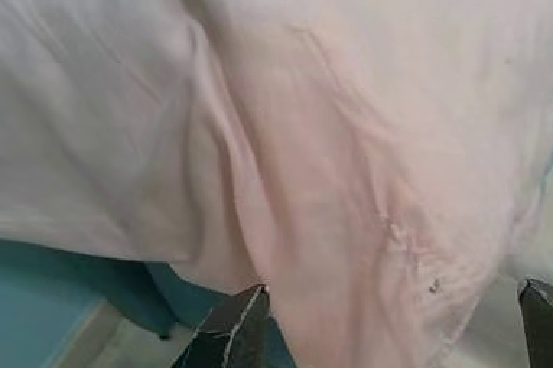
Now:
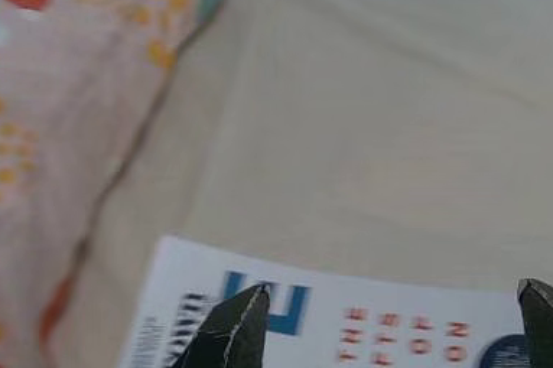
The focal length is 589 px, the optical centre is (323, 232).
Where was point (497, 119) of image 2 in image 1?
out of view
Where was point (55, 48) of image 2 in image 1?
out of view
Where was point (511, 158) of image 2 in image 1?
out of view
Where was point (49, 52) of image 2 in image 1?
out of view
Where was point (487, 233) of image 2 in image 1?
out of view
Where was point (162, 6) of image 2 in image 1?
out of view
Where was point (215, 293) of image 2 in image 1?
out of view
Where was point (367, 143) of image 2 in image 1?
out of view
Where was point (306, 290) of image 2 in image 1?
out of view
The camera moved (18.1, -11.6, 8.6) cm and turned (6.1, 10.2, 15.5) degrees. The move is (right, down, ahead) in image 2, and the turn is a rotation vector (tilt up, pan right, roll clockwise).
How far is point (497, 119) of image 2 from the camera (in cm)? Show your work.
In image 1: out of view, so can't triangulate
Depth by eye: about 39.1 cm
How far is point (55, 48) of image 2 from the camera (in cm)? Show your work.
In image 1: out of view, so can't triangulate
Depth by eye: about 28.4 cm
